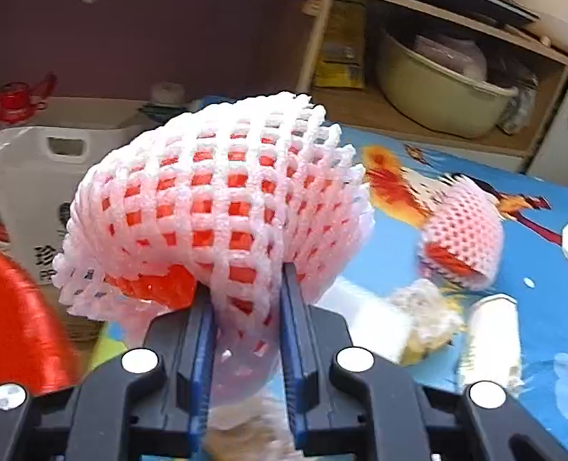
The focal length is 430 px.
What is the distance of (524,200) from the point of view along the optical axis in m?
0.56

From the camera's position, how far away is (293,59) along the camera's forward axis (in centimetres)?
57.6

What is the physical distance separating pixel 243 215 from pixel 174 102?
25.01 inches

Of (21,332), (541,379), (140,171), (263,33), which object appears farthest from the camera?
(263,33)

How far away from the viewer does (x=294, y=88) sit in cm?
57.3

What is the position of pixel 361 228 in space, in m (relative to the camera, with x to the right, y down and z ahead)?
(0.026, -0.001, 0.146)

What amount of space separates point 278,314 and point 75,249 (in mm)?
62

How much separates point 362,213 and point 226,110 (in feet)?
0.18

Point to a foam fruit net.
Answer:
[223,203]

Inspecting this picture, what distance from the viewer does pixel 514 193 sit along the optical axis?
0.56m

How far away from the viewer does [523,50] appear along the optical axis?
704 millimetres

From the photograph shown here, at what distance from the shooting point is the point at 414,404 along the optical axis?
69mm

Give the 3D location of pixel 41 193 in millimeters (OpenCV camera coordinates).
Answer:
(-388, -50, 617)

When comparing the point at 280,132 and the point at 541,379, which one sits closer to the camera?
the point at 280,132

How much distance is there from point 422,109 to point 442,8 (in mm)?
182

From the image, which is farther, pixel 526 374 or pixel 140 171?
pixel 526 374

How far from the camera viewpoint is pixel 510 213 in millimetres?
517

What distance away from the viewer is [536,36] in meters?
0.66
